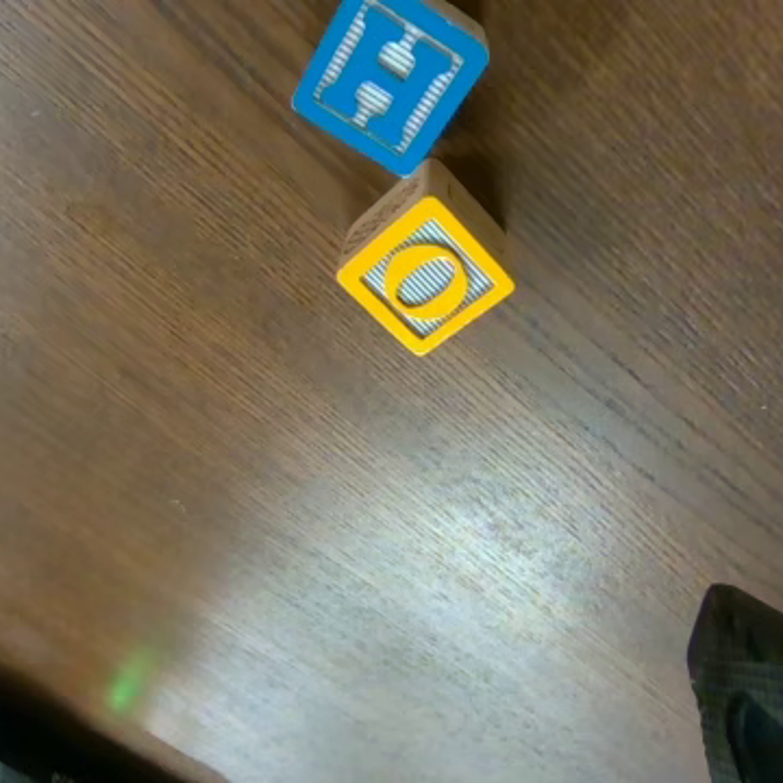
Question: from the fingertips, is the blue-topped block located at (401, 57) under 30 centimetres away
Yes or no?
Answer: Yes.

